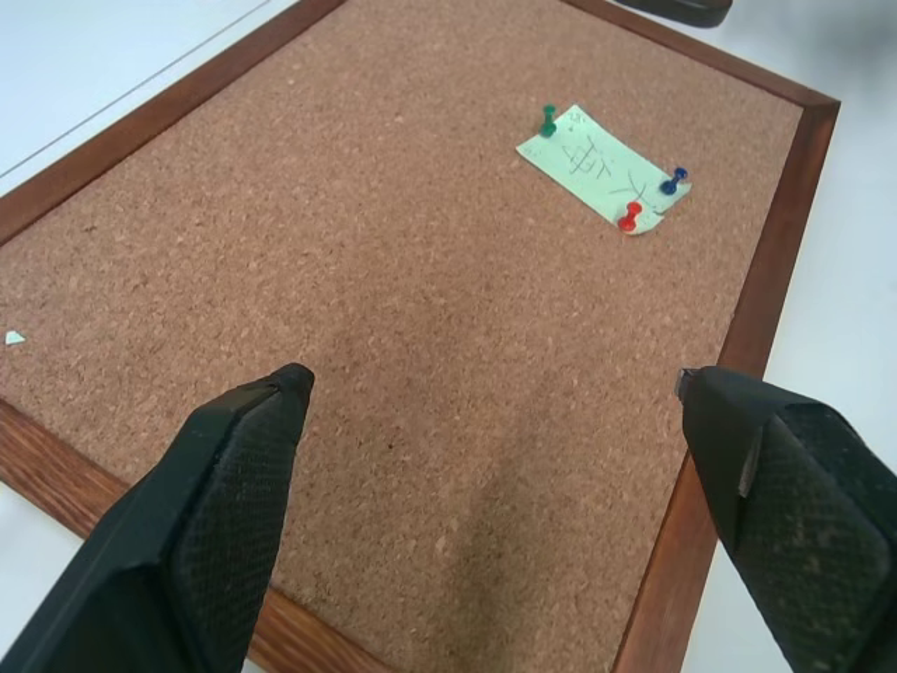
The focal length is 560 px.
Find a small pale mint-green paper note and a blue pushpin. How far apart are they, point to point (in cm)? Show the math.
Small pale mint-green paper note: pixel (580, 157), depth: about 27.0 cm
Blue pushpin: pixel (680, 174), depth: about 25.7 cm
Offset across the image: about 4.5 cm
Depth offset = 27.0 - 25.7 = 1.3 cm
Straight-line distance = sqrt(offset across the image^2 + depth offset^2) = sqrt(4.5^2 + 1.3^2) = 4.7 cm
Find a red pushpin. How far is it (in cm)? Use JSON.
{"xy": [627, 223], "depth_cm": 24.8}
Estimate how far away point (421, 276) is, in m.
0.222
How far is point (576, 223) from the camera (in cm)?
24.8
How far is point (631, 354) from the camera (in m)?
0.217
